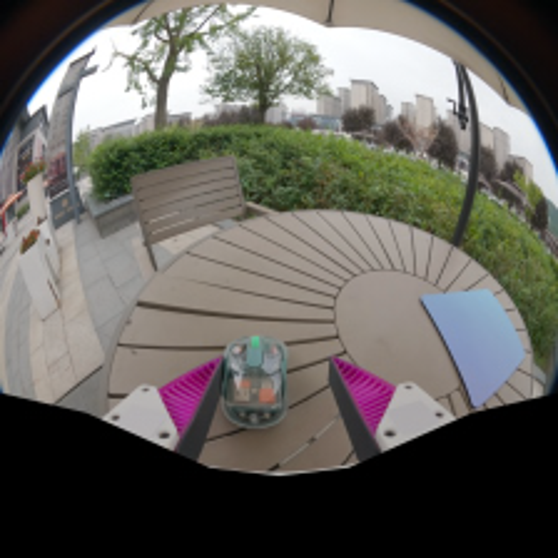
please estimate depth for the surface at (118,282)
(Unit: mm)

1459 millimeters

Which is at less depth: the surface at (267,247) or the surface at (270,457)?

the surface at (270,457)

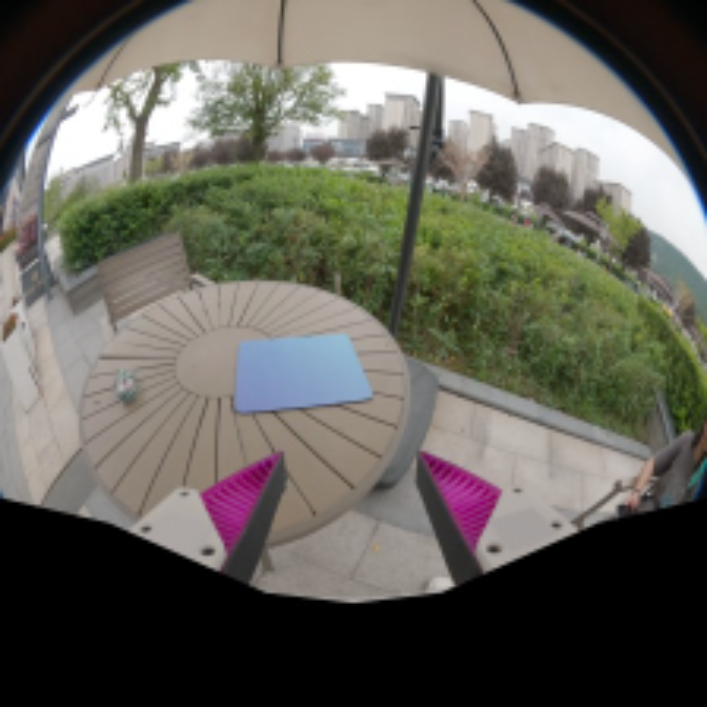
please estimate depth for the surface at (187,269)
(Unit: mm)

1128 millimeters

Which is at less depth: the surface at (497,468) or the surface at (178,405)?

the surface at (178,405)

